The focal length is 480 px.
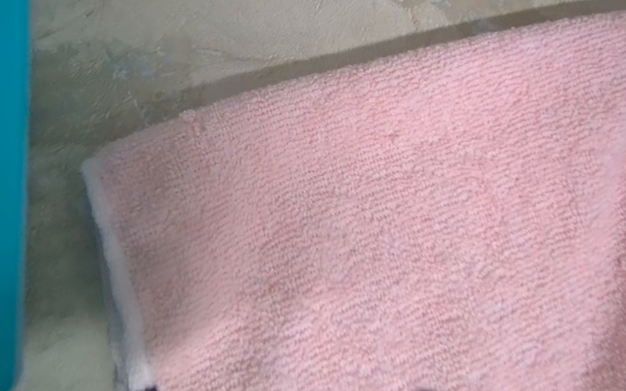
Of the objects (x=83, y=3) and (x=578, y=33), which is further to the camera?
(x=578, y=33)

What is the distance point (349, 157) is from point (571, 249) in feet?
0.33

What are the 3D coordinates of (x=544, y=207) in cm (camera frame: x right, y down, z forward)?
(9.9, 0.2, 21.9)

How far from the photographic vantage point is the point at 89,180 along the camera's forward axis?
0.18 m

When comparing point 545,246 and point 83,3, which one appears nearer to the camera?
point 83,3

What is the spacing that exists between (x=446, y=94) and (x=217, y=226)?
4.39 inches

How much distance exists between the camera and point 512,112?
0.718ft

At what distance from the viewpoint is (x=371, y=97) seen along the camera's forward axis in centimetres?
20.6

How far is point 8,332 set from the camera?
83 millimetres

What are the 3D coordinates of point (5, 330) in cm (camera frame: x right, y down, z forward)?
(-5.1, 2.0, 8.3)

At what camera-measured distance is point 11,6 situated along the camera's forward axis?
0.290 ft

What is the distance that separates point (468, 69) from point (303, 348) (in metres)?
0.13

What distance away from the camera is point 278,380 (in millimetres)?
191

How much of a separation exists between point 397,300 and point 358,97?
0.254 feet

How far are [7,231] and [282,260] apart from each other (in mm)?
121

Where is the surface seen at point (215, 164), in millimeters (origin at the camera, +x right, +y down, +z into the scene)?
(-39, -12, 190)

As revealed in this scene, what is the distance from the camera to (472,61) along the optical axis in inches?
8.48

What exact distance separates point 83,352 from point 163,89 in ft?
0.31

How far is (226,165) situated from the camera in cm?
19.2

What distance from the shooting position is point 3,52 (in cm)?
8.7

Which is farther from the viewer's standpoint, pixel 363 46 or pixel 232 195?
pixel 363 46
